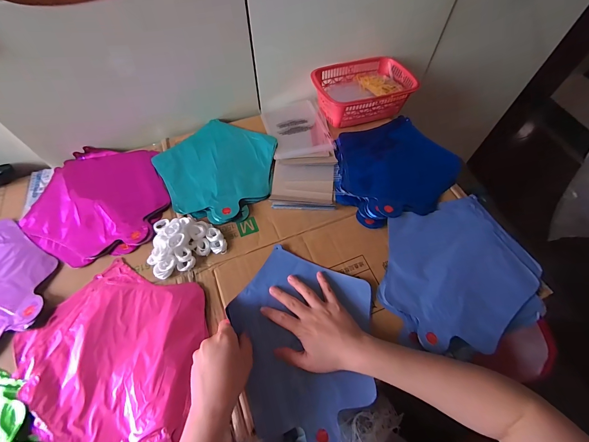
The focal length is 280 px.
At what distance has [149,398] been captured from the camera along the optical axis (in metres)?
0.360

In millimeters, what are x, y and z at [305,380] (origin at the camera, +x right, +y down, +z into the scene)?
(15, 215, 377)

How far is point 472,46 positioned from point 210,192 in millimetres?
1126

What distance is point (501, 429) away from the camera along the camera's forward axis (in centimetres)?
33.0

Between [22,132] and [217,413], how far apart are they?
1.924ft

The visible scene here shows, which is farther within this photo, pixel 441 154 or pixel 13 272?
pixel 441 154

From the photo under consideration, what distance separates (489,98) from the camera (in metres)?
1.080

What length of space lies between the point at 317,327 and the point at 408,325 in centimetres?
14.0

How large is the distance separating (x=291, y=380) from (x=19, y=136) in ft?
2.067

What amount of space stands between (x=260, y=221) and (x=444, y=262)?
316 mm

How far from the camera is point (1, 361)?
39.1cm

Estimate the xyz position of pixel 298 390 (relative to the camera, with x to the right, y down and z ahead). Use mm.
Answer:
(6, 228, 375)

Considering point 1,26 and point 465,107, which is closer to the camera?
point 1,26

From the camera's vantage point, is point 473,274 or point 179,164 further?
point 179,164

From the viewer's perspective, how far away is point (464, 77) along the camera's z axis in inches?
43.47

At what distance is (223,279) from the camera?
448mm

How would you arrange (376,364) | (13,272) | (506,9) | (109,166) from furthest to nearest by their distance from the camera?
(506,9) > (109,166) > (13,272) > (376,364)

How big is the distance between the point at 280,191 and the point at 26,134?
1.554 feet

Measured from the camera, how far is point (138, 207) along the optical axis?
1.676 ft

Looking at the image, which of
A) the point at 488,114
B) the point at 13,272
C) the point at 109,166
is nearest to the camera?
the point at 13,272

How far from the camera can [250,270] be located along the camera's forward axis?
1.486 feet

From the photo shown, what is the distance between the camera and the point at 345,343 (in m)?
0.369

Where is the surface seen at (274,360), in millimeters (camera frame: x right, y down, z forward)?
(-29, 198, 396)
